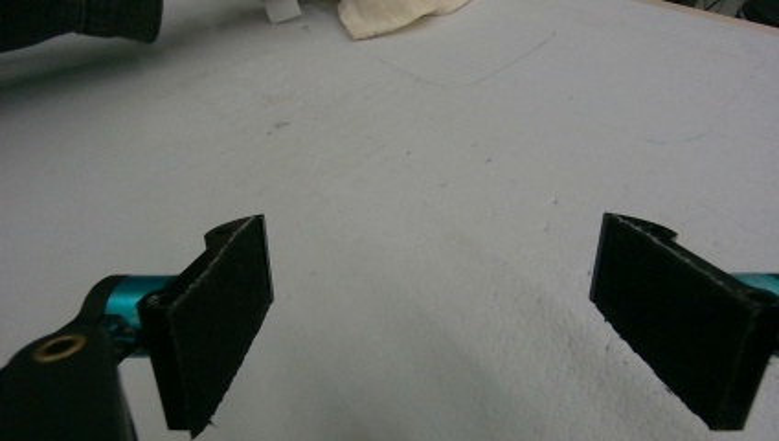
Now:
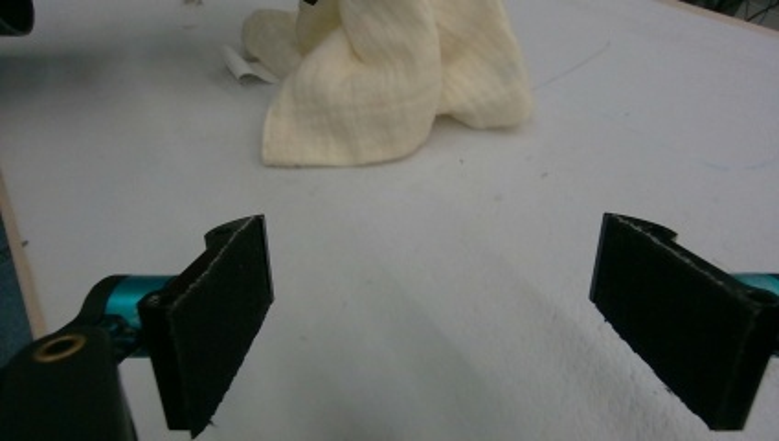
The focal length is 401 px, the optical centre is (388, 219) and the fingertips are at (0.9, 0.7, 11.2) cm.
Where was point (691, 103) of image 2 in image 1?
[633, 84]
